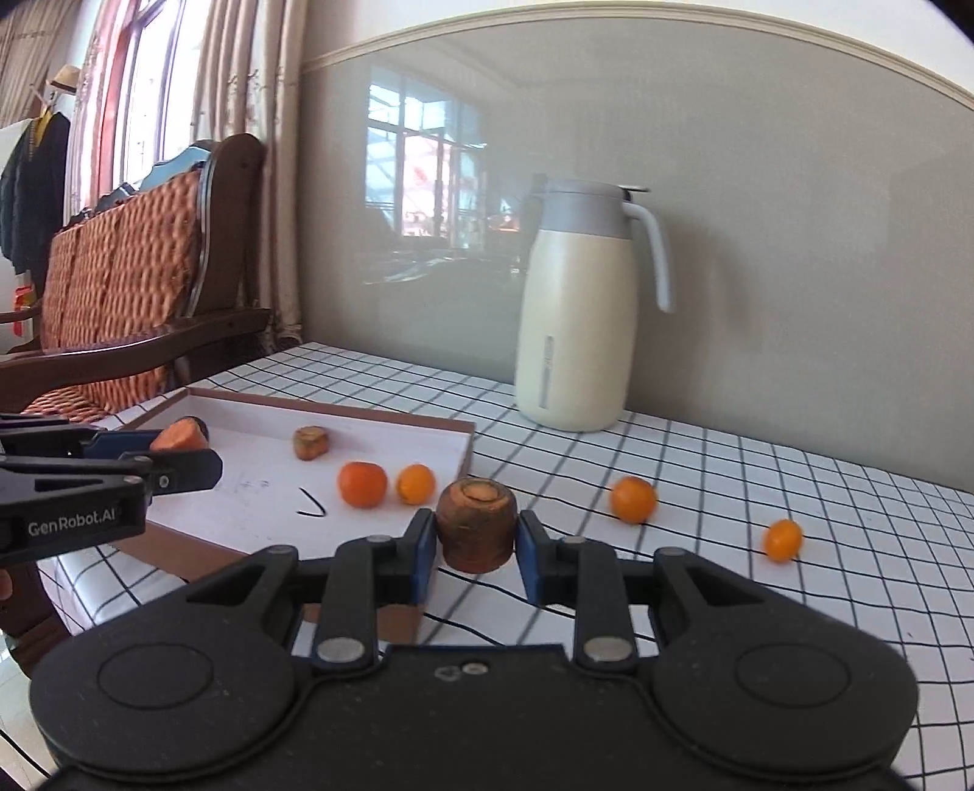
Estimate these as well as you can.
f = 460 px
Taking depth into account, what's the distance between the round orange at pixel (363, 482) and the brown carrot stub at pixel (475, 509)?
Answer: Around 227 mm
What's the depth to the round orange at pixel (363, 482)?
Answer: Around 339 mm
Of the two, the brown carrot stub at pixel (475, 509) and the brownish carrot stub at pixel (184, 435), which one is farther back?
Answer: The brownish carrot stub
For a two-finger grasp, how wide is the round orange at pixel (363, 482)?
Answer: Around 39 mm
